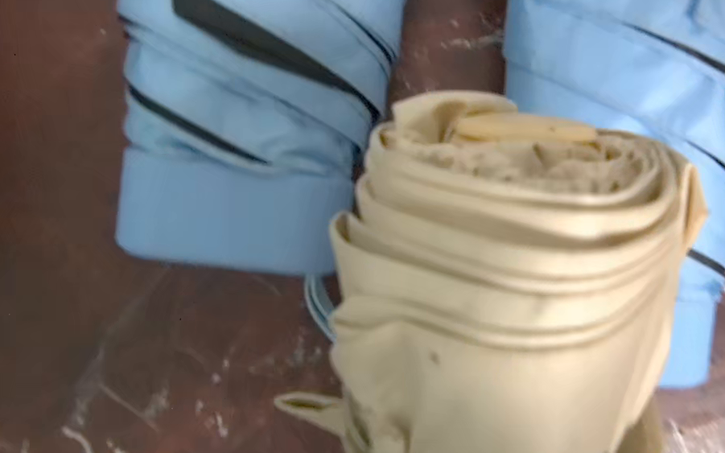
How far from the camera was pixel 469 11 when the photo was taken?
15.7cm

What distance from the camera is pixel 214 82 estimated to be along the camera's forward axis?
13.0 cm

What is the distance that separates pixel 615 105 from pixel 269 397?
0.12 metres

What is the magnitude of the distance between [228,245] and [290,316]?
0.03 metres

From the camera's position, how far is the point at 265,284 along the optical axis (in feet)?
0.54

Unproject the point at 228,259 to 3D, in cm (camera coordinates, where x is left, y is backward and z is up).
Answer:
(3.0, -13.9, -0.7)

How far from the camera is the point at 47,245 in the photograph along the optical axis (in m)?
0.17

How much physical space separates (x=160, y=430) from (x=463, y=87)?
0.409ft

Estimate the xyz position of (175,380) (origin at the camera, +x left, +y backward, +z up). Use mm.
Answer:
(49, -167, -40)

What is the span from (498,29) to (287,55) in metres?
0.07

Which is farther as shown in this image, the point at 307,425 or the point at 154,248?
the point at 307,425

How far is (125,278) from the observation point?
0.552 ft

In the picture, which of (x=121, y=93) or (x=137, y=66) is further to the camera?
(x=121, y=93)

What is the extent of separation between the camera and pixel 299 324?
0.16m

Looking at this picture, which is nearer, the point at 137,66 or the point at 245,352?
the point at 137,66

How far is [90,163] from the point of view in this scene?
169 mm

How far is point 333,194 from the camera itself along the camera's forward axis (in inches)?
5.43

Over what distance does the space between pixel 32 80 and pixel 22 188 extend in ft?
0.09

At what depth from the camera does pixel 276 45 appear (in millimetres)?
128

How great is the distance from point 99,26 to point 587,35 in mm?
133

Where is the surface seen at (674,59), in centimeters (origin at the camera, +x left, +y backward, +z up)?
(-7.3, -11.4, 3.7)
